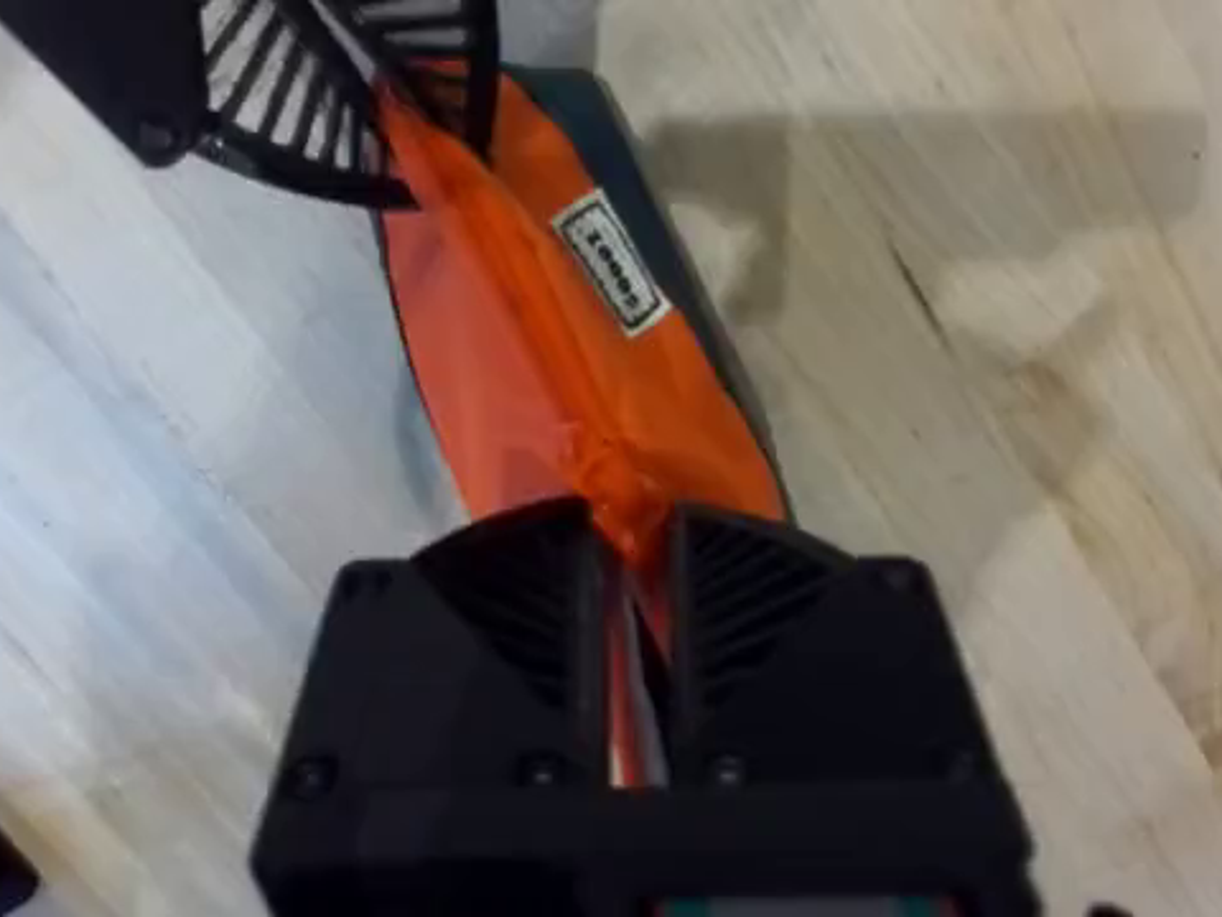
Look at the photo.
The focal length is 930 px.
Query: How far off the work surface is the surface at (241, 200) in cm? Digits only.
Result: 0.0
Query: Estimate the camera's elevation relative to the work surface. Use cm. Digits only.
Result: 28.9
